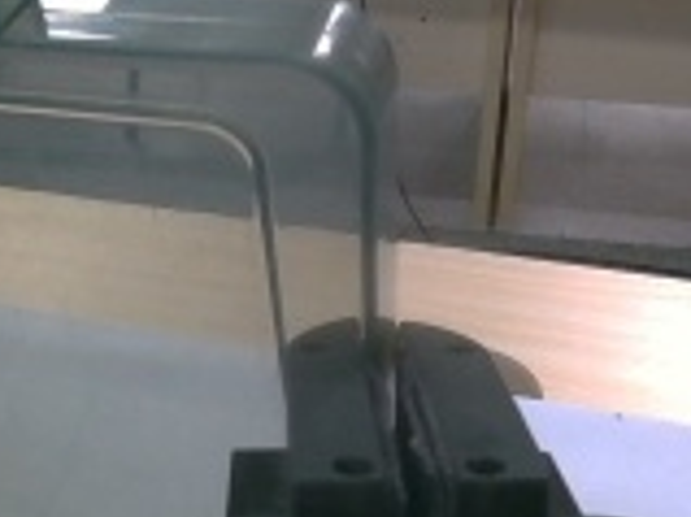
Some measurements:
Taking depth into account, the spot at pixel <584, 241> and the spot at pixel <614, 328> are 1.311 metres apart.
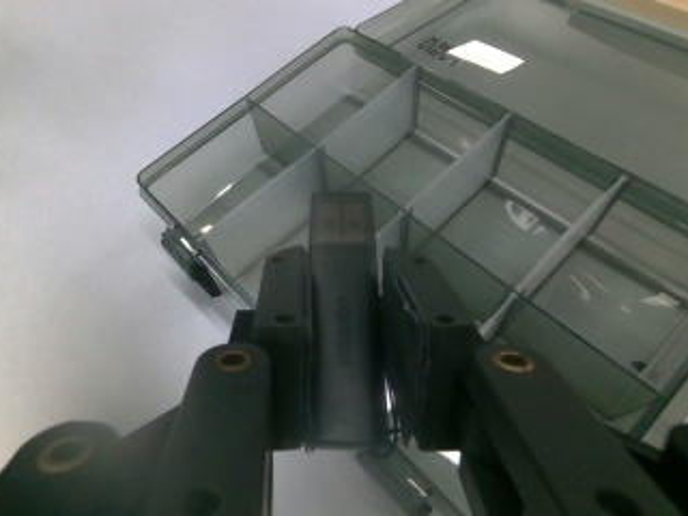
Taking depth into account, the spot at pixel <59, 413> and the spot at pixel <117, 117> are 0.177 metres apart.
